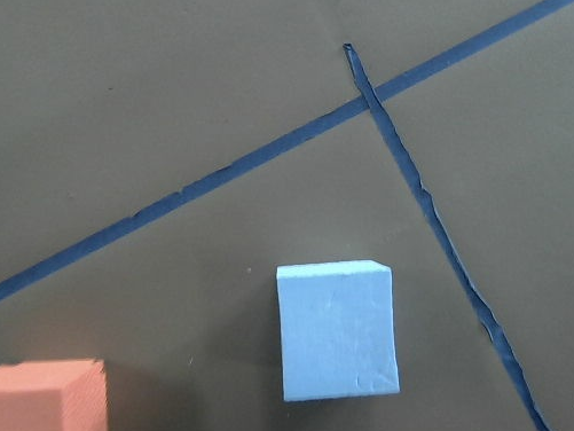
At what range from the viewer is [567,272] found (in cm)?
33.1

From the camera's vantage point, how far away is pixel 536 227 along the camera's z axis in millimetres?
332

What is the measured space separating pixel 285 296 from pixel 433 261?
11.0cm

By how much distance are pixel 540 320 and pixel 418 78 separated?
0.168 metres

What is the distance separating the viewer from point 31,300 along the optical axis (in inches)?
12.88

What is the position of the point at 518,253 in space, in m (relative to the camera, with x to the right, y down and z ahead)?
(0.144, 0.024, 0.331)

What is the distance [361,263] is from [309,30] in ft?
0.488

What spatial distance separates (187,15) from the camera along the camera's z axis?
0.332m

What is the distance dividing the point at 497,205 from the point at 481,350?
0.090m

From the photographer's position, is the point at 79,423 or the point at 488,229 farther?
the point at 488,229

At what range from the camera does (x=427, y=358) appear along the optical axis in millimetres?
330

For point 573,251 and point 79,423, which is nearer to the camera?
point 79,423

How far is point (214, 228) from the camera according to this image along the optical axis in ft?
1.081

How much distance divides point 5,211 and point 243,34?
0.184 m

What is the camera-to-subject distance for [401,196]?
1.085 ft

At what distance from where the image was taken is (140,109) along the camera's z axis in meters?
0.331

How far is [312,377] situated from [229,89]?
17.8 centimetres

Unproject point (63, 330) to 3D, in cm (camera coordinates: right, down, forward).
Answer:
(-13.6, 7.0, 32.7)

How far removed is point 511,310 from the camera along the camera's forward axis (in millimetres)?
330

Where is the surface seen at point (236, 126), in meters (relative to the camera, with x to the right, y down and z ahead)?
(-0.031, -0.056, 0.331)
